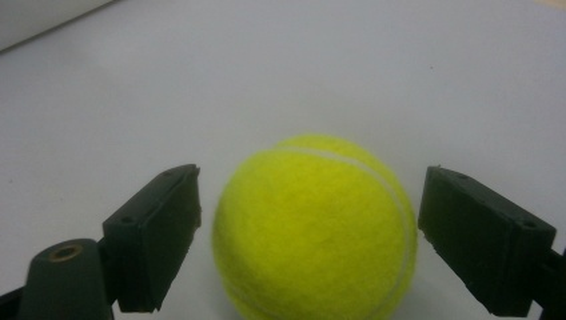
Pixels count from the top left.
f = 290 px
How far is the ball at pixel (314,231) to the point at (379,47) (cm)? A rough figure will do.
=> 18 cm.
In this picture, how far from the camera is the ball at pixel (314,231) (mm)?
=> 93 mm.
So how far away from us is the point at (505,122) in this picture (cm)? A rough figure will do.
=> 18 cm.
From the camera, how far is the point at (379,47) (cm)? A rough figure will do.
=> 22 cm.
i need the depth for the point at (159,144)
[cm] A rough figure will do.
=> 18 cm.
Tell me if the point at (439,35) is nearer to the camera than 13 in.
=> Yes.
